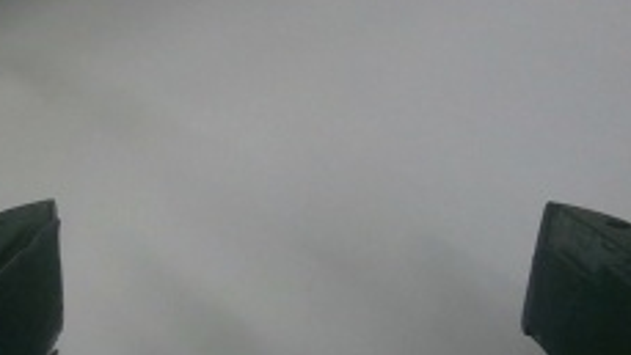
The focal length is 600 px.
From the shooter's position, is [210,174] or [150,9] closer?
[210,174]

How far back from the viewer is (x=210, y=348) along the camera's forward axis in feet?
0.497

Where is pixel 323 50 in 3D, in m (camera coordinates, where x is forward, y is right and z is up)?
(0.219, 0.002, 0.045)

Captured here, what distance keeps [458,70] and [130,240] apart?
12.1 centimetres

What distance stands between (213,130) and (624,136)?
12.4cm

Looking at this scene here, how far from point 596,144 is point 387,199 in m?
0.064

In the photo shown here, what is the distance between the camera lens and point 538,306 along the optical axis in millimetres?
96

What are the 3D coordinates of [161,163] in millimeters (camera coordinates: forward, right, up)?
(191, -50, 4)

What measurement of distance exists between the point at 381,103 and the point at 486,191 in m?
0.046

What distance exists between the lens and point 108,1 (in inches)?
9.72

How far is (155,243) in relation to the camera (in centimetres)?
17.2

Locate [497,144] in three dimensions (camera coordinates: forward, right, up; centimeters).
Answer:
(18.9, 5.3, 1.0)

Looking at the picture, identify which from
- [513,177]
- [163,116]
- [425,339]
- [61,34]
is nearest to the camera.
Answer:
[425,339]

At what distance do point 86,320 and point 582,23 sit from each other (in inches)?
7.46

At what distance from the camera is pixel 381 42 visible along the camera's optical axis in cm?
22.0

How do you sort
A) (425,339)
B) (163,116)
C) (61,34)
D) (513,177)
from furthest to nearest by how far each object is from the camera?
(61,34), (163,116), (513,177), (425,339)

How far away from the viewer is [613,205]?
174 millimetres

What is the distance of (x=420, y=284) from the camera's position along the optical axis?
16.1cm

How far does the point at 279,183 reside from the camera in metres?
0.184

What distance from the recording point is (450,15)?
0.744 ft

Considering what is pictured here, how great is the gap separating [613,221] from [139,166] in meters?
0.142

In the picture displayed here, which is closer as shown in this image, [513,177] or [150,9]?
[513,177]
